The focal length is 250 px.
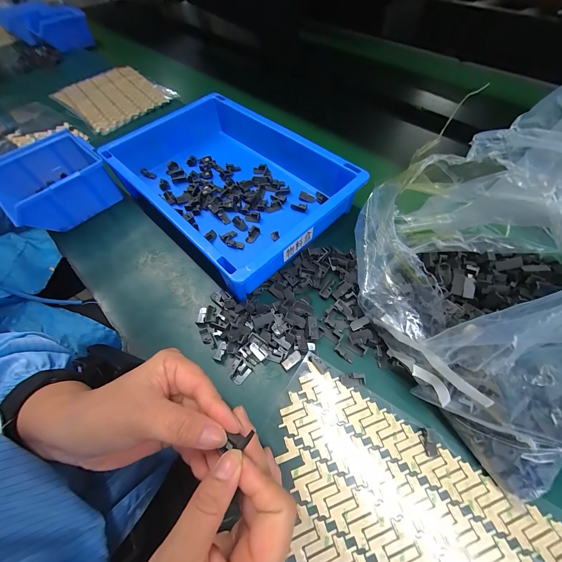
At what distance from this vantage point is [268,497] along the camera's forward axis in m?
0.135

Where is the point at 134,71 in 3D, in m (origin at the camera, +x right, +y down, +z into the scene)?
(-0.339, -0.485, 0.583)

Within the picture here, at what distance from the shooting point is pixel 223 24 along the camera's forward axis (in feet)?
2.338

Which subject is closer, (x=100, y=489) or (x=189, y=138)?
(x=100, y=489)

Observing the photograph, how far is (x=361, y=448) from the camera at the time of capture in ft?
0.724

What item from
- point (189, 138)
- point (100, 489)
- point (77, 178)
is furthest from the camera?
point (189, 138)

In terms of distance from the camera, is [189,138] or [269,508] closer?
[269,508]

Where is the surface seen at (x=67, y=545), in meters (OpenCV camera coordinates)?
(-0.151, 0.186, 0.177)

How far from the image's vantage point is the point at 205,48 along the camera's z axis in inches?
28.42

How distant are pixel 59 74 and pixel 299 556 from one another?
98.9 centimetres

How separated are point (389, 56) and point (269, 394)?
0.810 m

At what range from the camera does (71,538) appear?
0.181 m

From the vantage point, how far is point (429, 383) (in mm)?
210

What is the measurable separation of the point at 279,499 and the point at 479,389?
0.485 feet

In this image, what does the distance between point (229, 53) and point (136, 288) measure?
79.6 centimetres

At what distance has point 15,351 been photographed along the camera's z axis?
0.709ft

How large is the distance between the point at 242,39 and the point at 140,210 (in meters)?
0.631

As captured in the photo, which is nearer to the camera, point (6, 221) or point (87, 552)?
point (87, 552)

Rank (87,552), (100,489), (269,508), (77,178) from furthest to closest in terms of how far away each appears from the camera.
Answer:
(77,178), (100,489), (87,552), (269,508)

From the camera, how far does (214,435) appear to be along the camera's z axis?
15.7 centimetres

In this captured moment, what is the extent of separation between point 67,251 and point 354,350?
39.8 centimetres

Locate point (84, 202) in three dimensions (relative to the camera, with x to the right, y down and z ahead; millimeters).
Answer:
(-276, -110, 354)

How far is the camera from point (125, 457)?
170 mm
